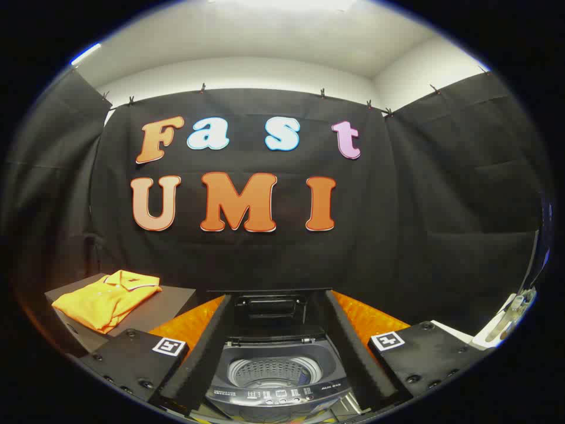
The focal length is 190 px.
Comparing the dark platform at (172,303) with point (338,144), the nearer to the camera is the dark platform at (172,303).
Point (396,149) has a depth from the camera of 1.077m.
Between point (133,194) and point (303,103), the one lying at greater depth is point (303,103).
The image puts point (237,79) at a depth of 1.020m.
